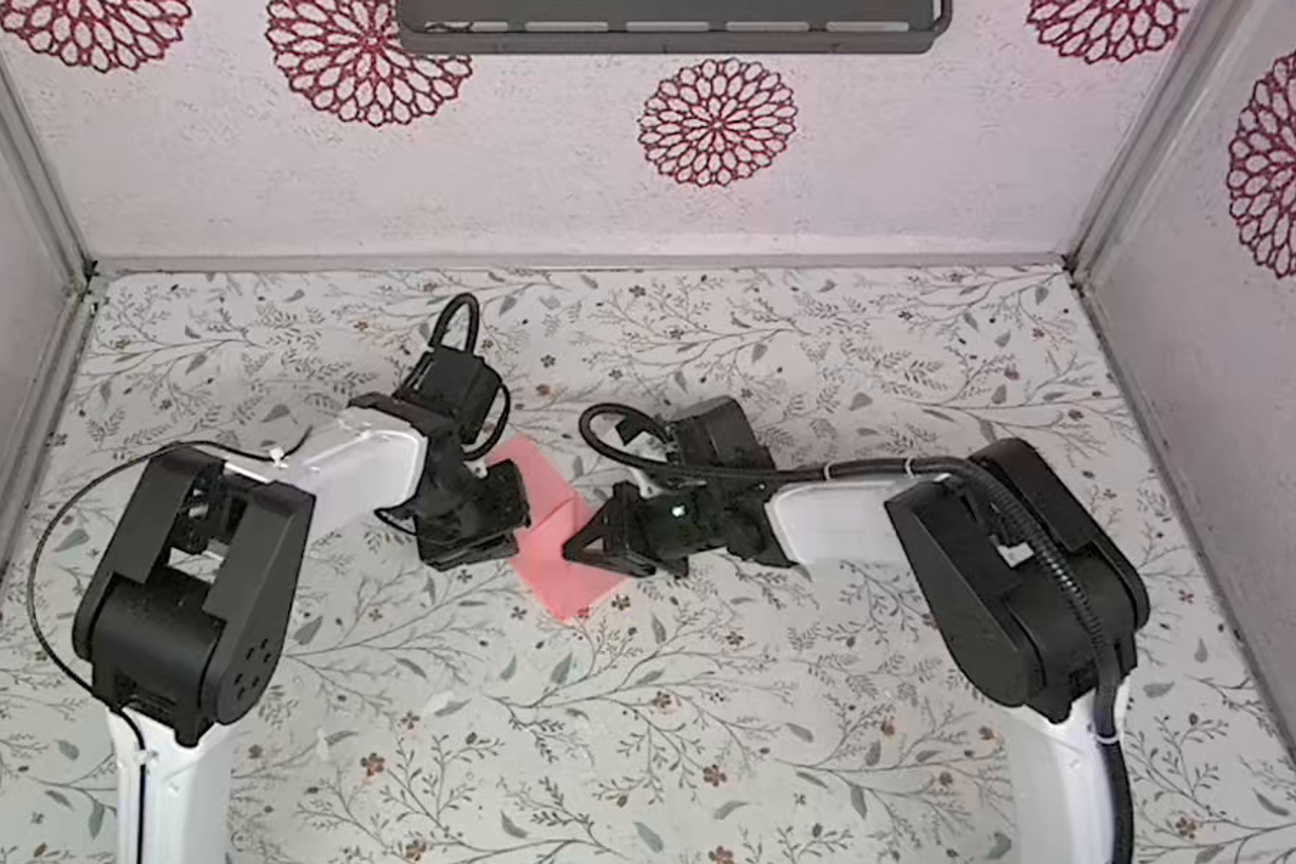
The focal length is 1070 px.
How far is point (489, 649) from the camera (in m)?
0.94
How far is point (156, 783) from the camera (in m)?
0.58
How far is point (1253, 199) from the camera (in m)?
1.01
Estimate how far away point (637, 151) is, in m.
1.18
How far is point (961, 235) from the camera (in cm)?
126.8
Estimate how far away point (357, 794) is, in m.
0.86
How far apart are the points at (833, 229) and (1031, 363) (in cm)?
26.5
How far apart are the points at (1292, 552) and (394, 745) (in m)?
0.82
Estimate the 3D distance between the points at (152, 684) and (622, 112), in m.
0.79
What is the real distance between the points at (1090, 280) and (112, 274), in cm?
115.5
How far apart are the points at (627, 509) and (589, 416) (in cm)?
8.6
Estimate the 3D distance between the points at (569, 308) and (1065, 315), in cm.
55.4
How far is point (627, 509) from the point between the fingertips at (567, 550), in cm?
10.9
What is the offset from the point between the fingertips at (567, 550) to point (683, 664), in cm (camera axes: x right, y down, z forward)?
9.9, 8.7, -6.8
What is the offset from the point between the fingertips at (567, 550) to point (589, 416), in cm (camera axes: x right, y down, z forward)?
1.7, -13.0, -8.5
